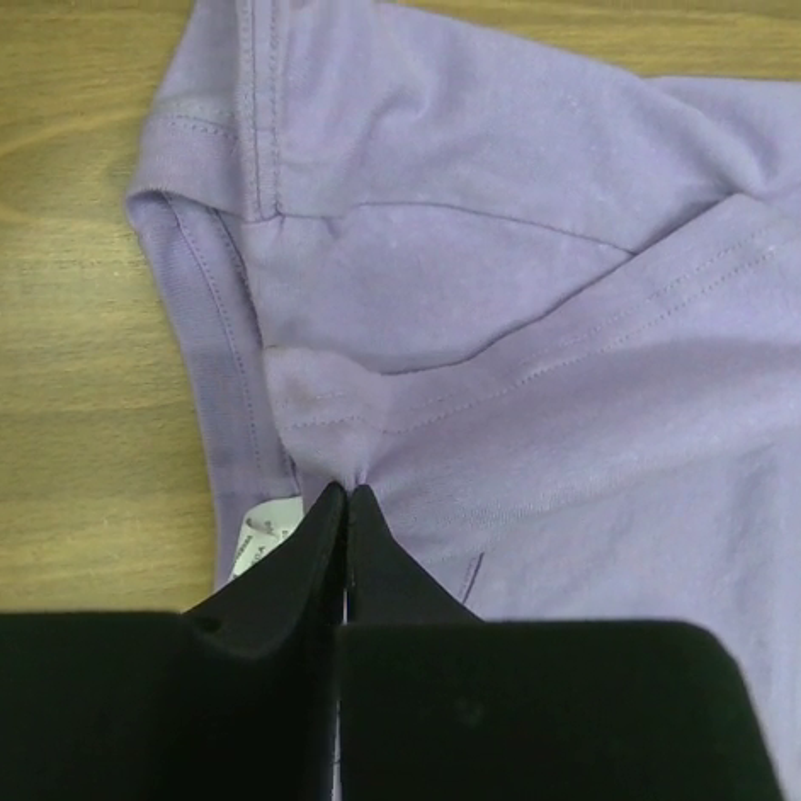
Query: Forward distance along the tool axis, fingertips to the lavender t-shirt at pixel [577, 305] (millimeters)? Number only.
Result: 77
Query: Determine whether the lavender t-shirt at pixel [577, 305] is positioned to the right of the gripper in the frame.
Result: Yes
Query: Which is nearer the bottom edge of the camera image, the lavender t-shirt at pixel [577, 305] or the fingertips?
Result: The fingertips
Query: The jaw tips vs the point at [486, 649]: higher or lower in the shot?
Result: Higher
